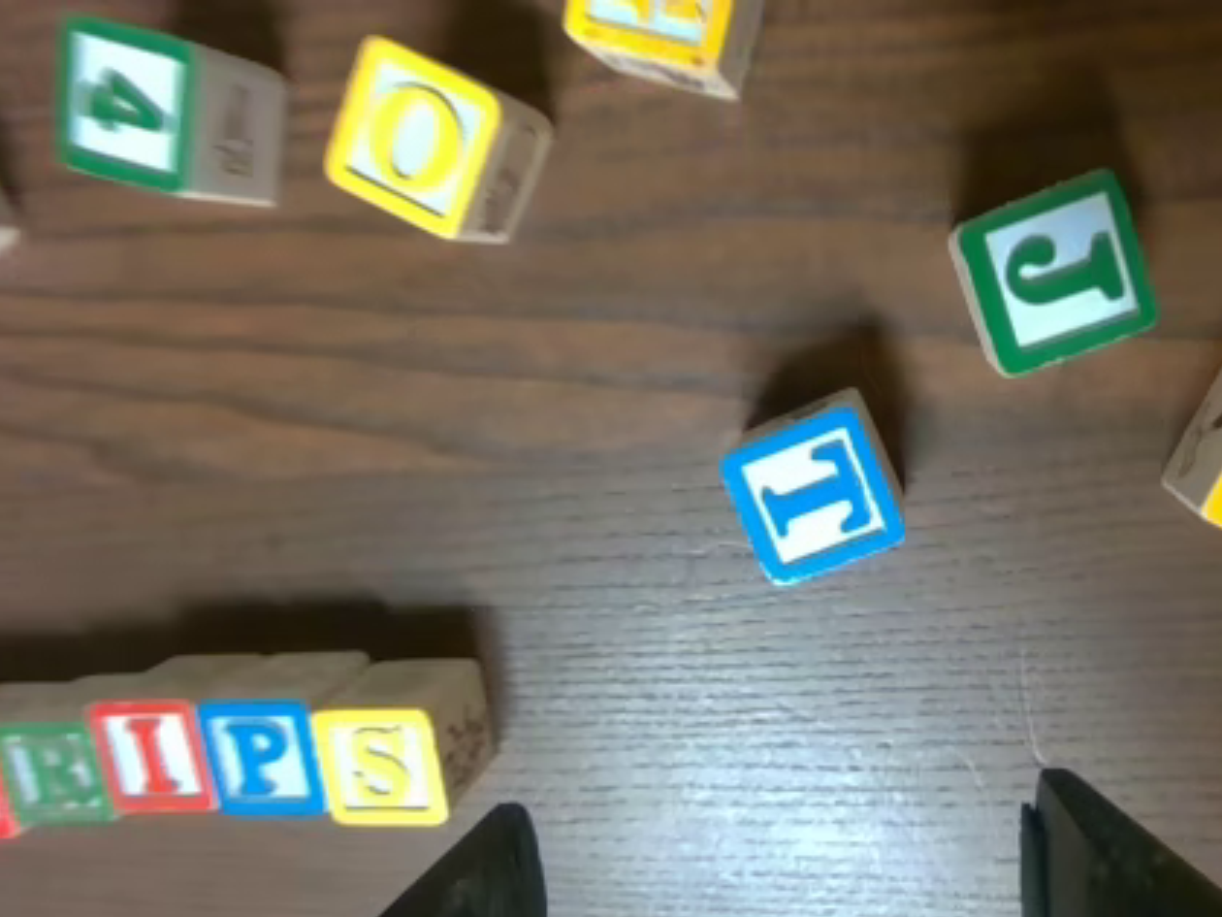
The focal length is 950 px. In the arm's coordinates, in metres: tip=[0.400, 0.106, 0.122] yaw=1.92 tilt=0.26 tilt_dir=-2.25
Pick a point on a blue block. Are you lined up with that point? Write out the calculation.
Blue block: pixel (807, 470)
Spot straight below the gripper: (826, 588)
Offset right in the picture ≈ -0.005 m
Offset up in the picture ≈ 0.024 m
Picture right, in the arm's axes = (cos(yaw), sin(yaw)) = (cos(1.92), sin(1.92)) = (-0.342, 0.940)
Picture up, in the arm's axes = (-sin(yaw), cos(yaw)) = (-0.940, -0.342)
Move = offset right · picture right + offset up · picture up = -0.005 · (-0.342, 0.940) + 0.024 · (-0.940, -0.342) = (-0.021, -0.013) m
Goal = tip + move = (0.400, 0.106) + (-0.021, -0.013) = (0.379, 0.093) m
Distance to move = √((-0.021)² + (-0.013)²) = 0.025 m
Lined up (within 0.02 m)? 0.025 ≥ 0.02, so no
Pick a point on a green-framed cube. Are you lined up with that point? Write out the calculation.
Green-framed cube: pixel (1045, 257)
Spot straight below the gripper: (826, 588)
Offset right in the picture ≈ 0.039 m
Offset up in the picture ≈ 0.066 m
Picture right, in the arm's axes = (cos(yaw), sin(yaw)) = (cos(1.92), sin(1.92)) = (-0.342, 0.940)
Picture up, in the arm's axes = (-sin(yaw), cos(yaw)) = (-0.940, -0.342)
Move = offset right · picture right + offset up · picture up = 0.039 · (-0.342, 0.940) + 0.066 · (-0.940, -0.342) = (-0.075, 0.014) m
Goal = tip + move = (0.400, 0.106) + (-0.075, 0.014) = (0.325, 0.120) m
Distance to move = √((-0.075)² + 0.014²) = 0.076 m
Lined up (within 0.02 m)? 0.076 ≥ 0.02, so no
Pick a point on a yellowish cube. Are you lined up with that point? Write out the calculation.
Yellowish cube: pixel (437, 147)
Spot straight below the gripper: (826, 588)
Offset right in the picture ≈ -0.078 m
Offset up in the picture ≈ 0.087 m
Picture right, in the arm's axes = (cos(yaw), sin(yaw)) = (cos(1.92), sin(1.92)) = (-0.342, 0.940)
Picture up, in the arm's axes = (-sin(yaw), cos(yaw)) = (-0.940, -0.342)
Move = offset right · picture right + offset up · picture up = -0.078 · (-0.342, 0.940) + 0.087 · (-0.940, -0.342) = (-0.055, -0.103) m
Goal = tip + move = (0.400, 0.106) + (-0.055, -0.103) = (0.345, 0.003) m
Distance to move = √((-0.055)² + (-0.103)²) = 0.117 m
Lined up (within 0.02 m)? 0.117 ≥ 0.02, so no
